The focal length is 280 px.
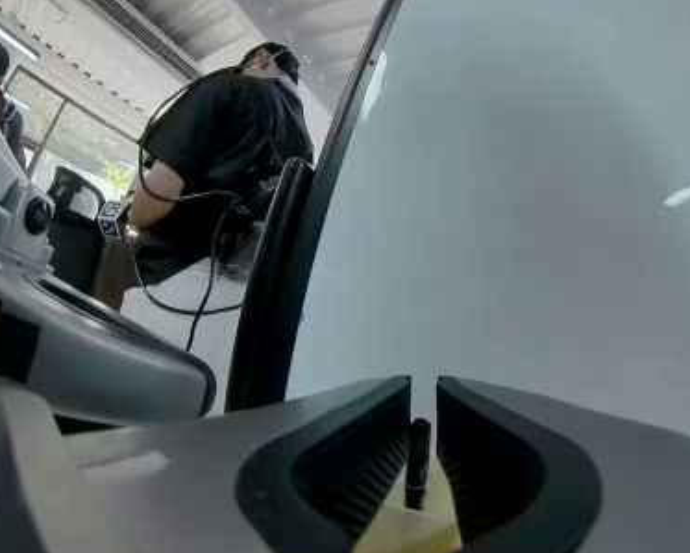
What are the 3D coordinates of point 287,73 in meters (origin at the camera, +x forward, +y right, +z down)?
(0.733, -0.204, -0.592)

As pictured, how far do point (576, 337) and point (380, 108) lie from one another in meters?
0.219

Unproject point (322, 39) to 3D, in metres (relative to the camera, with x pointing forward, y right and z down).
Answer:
(1.804, -0.289, -1.819)

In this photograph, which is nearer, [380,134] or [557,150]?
[557,150]

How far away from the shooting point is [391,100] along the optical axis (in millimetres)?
199

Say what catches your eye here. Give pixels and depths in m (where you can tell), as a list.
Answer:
- whiteboard (616,202): 0.118 m
- thin black marker (417,465)

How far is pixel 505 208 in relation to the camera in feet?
0.496

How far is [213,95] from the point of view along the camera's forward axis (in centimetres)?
54.5

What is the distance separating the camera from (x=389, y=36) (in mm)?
215

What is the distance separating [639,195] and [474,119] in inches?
5.18

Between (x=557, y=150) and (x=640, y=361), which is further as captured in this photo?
(x=557, y=150)

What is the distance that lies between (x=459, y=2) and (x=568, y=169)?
0.758 ft

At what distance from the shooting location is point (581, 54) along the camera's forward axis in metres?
0.137

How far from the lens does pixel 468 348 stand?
150 millimetres

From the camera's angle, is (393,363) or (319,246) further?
(319,246)

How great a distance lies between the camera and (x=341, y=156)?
0.201m

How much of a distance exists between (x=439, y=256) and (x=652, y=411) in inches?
6.95

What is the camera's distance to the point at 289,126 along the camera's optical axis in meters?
0.709
